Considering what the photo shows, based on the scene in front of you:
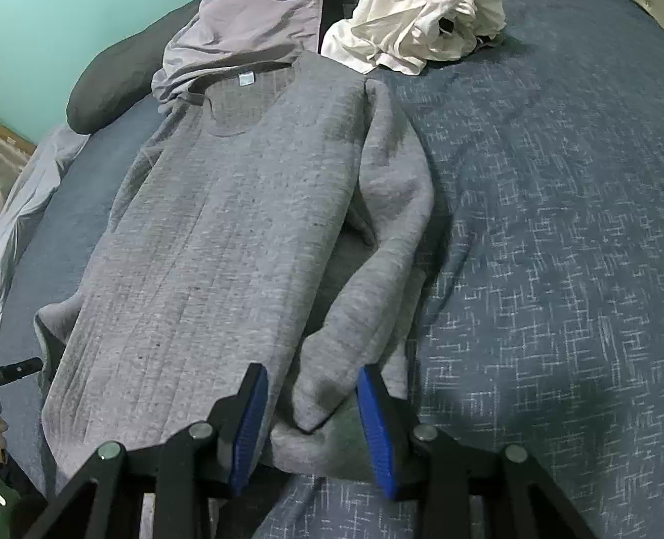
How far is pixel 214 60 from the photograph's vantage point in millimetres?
399

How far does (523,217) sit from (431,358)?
12.6cm

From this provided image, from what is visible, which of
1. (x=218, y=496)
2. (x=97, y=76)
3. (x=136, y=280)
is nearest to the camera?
(x=218, y=496)

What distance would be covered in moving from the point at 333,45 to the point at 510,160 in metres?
0.302

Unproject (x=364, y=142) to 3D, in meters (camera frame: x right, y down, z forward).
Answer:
(0.024, -0.093, 0.216)

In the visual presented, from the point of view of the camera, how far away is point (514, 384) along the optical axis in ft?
0.503

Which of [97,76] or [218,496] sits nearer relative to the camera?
[218,496]

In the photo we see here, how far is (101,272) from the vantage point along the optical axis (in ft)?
0.973

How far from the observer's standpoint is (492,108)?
0.833 feet

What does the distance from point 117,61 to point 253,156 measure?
99.9 centimetres

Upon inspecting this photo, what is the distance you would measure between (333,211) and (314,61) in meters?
0.285

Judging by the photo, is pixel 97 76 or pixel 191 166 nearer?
pixel 191 166

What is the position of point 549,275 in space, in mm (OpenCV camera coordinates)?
(148, 1, 174)

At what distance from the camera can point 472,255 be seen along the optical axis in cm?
20.6

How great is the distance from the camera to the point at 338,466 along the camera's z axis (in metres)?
0.131

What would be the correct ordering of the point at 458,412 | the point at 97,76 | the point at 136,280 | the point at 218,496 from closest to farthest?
1. the point at 218,496
2. the point at 458,412
3. the point at 136,280
4. the point at 97,76

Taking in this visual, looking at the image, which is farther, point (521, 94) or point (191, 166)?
point (191, 166)

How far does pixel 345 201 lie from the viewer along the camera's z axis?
0.195 metres

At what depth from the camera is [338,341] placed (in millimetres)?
155

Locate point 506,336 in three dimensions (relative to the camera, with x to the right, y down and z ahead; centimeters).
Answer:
(11.0, 4.0, 17.1)

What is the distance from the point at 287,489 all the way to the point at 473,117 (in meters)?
0.347

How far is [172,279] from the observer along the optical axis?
10.34 inches

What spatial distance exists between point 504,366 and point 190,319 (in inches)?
9.02
